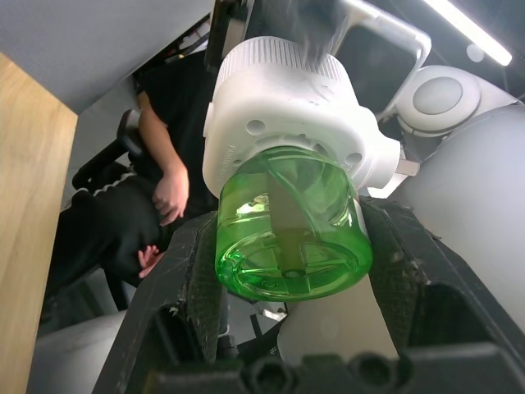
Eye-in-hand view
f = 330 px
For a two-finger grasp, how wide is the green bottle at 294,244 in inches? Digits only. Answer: 1.5
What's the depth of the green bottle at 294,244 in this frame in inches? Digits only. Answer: 3.1
